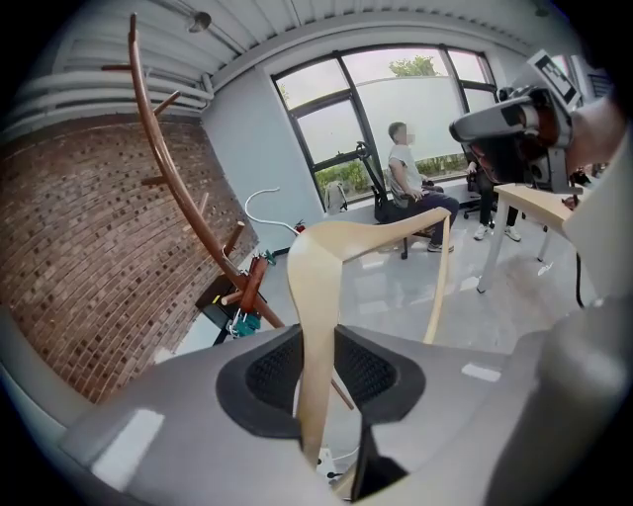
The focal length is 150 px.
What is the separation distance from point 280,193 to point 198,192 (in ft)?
3.366

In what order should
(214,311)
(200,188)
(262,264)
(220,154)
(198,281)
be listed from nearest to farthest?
(262,264)
(214,311)
(198,281)
(200,188)
(220,154)

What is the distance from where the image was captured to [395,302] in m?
1.017

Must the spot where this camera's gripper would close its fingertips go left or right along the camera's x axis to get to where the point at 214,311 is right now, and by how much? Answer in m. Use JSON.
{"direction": "left", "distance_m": 0.854}

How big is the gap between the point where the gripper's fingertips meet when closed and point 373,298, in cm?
116.0

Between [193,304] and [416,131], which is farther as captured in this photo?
[416,131]

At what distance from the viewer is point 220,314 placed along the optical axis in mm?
1072

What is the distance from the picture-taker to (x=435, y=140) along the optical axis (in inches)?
57.28

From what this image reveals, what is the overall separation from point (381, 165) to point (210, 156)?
2.338m

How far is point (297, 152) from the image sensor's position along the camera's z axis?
164.0 centimetres

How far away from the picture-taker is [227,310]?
103.8cm

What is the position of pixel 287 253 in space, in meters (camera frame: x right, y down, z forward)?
(-0.456, 0.031, 2.412)

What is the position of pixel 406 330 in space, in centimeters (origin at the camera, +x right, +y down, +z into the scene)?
(58.9, 51.4, 81.5)

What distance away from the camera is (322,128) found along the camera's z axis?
1653mm

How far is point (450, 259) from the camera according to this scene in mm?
1094

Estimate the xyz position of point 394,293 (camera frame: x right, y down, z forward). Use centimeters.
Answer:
(63.1, 33.2, 109.0)

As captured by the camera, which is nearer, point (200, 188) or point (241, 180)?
point (200, 188)

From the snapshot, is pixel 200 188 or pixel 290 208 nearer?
pixel 200 188

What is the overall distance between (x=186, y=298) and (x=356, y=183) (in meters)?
2.444

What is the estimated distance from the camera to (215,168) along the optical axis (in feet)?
5.373

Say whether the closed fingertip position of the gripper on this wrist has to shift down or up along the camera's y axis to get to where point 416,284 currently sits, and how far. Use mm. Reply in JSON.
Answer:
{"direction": "down", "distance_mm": 212}

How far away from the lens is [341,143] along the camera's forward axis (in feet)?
5.694

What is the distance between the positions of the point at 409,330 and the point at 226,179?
2650 millimetres

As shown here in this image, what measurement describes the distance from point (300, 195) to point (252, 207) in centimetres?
74.3

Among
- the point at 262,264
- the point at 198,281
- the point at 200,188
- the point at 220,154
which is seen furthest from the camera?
the point at 220,154

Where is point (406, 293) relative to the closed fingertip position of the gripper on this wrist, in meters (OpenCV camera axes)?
(0.711, 0.272, 0.930)

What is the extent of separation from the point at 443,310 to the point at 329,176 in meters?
2.031
